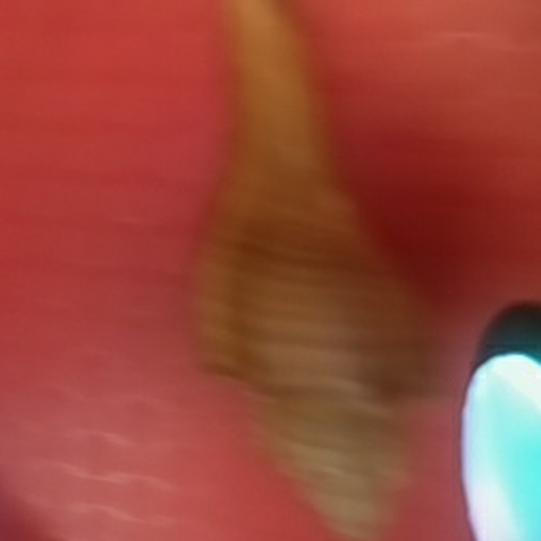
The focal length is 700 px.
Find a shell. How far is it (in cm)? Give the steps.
Pixel: (290, 286)
Edges: (195, 291), (363, 217)
Size in the image = √((363 − 195)² + (291 − 217)²) = 184 px
Real size ≈ 2.5 cm
Depth = focal length × real size / size in the image = 700 × 2.5 / 184 = 9.5 cm
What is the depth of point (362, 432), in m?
0.088
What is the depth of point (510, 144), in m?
0.105
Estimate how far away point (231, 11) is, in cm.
10.2
